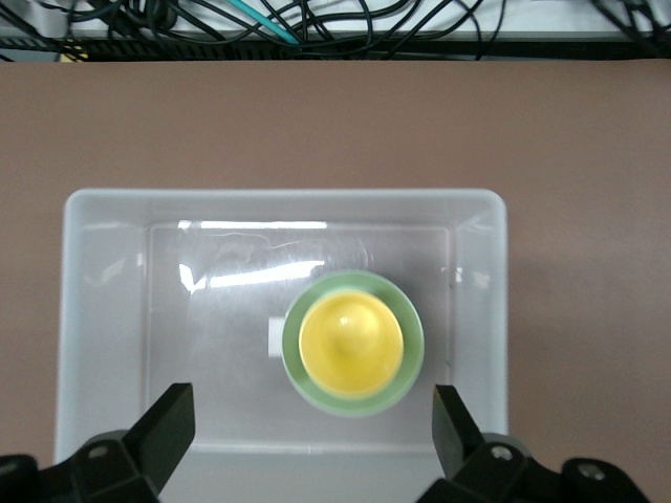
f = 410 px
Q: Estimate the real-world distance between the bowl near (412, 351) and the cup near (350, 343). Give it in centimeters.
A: 5.9 cm
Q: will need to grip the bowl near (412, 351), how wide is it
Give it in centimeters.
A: 11.7 cm
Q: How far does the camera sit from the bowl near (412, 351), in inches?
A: 13.2 in
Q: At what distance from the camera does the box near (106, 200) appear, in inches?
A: 12.2 in
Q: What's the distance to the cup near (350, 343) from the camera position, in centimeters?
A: 30.8 cm
